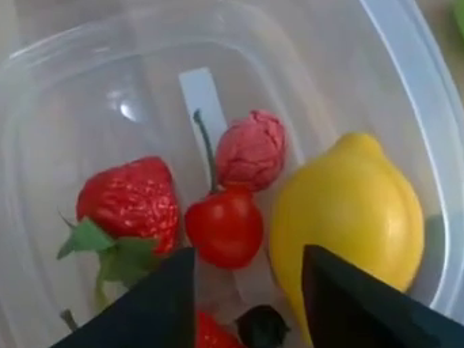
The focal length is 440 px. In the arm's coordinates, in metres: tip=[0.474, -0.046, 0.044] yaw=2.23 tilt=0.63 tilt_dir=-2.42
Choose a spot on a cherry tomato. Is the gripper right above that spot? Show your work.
Cherry tomato: pixel (225, 226)
Going straight down, the gripper lands at: (249, 278)
Gap right in the picture ≈ -0.007 m
Gap up in the picture ≈ 0.012 m
Picture right, in the arm's axes = (cos(yaw), sin(yaw)) = (cos(2.23), sin(2.23)) = (-0.612, 0.790)
Picture up, in the arm's axes = (-sin(yaw), cos(yaw)) = (-0.790, -0.612)
Move = gap right * picture right + gap up * picture up = -0.007 * (-0.612, 0.790) + 0.012 * (-0.790, -0.612) = (-0.005, -0.013) m
Target = tip + move = (0.474, -0.046) + (-0.005, -0.013) = (0.469, -0.059) m
Distance to move = sqrt((-0.005)^2 + (-0.013)^2) = 0.014 m
Lined up (within 0.02 m)? 0.014 < 0.02, so yes
